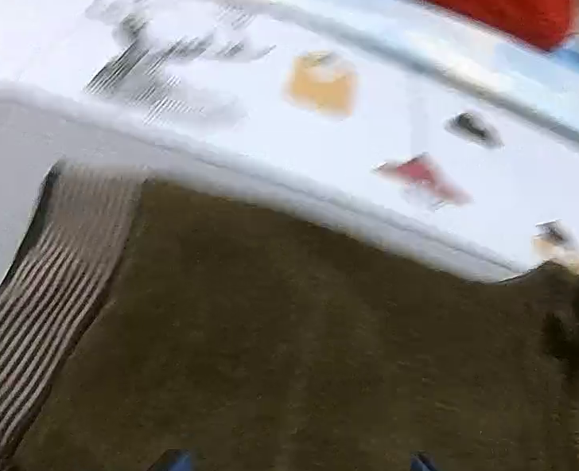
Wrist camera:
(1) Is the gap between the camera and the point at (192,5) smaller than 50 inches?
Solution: yes
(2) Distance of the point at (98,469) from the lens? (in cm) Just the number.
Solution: 17.6
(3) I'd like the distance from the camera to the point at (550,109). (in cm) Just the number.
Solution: 72.2
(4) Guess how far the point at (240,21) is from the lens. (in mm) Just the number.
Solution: 594
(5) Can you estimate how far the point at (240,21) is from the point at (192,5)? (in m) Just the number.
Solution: 0.053
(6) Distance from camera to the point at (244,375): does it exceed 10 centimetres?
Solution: yes
